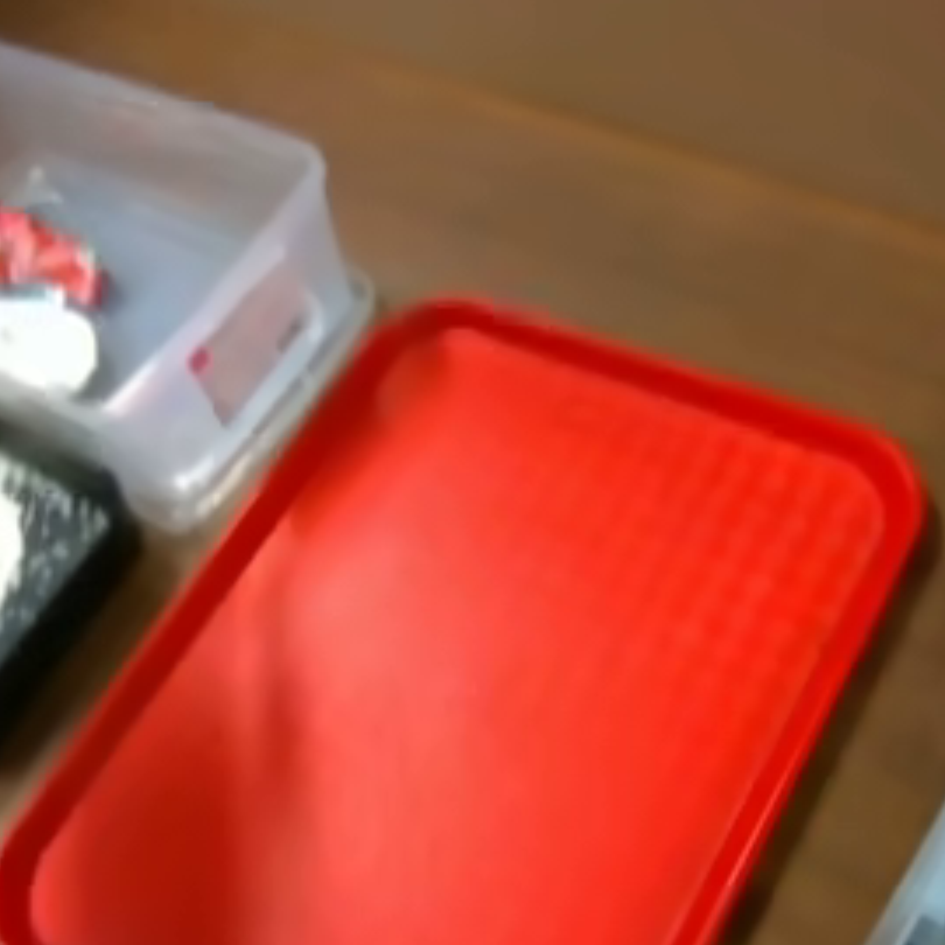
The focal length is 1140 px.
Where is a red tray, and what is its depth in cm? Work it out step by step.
Position in the image: (379, 852)
Opposite edges: (181, 600), (732, 891)
Span in pixels = √((732 - 181)² + (891 - 600)²) = 623 px
Real span ≈ 29.4 cm
Depth = focal length × real span / span in pixels = 1140 × 29.4 / 623 = 53.8 cm
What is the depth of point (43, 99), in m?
0.687
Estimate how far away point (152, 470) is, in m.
0.571
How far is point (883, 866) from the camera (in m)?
0.453
